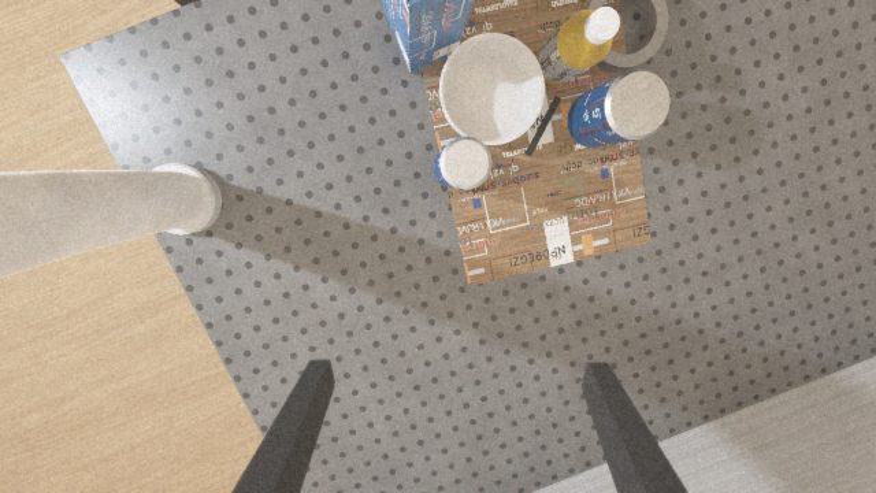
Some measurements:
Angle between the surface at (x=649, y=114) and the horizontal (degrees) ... 0 degrees
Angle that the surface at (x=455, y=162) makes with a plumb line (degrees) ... 90 degrees
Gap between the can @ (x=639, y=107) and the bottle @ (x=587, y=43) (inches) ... 0.9 inches
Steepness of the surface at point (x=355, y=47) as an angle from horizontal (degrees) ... 0 degrees
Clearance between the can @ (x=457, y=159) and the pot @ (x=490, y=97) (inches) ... 0.3 inches
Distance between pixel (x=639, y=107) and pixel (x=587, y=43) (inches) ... 3.5 inches
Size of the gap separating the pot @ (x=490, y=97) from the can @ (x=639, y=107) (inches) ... 2.0 inches
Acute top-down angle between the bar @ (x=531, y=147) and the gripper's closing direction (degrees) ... 62 degrees
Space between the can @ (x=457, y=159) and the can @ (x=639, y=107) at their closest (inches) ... 5.4 inches
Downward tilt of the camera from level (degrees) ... 80 degrees
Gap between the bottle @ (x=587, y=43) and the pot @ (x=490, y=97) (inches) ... 0.6 inches
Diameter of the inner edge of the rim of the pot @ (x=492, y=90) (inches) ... 4.7 inches
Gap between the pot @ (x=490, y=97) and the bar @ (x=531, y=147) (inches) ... 1.1 inches
